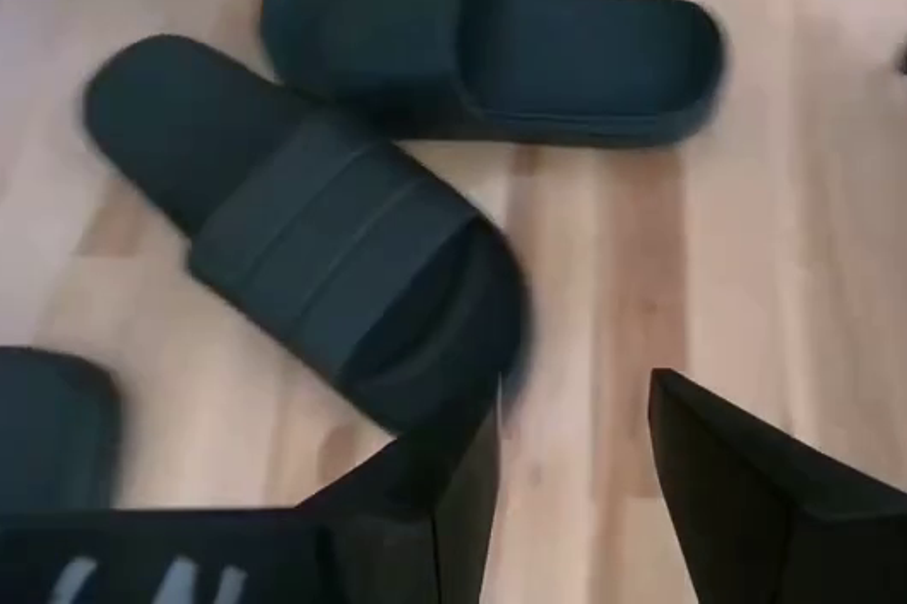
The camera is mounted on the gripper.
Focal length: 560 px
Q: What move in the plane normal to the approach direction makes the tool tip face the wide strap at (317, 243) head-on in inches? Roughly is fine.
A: left by 4 inches, then up by 0 inches
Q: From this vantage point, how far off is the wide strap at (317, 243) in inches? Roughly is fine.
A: 8 inches
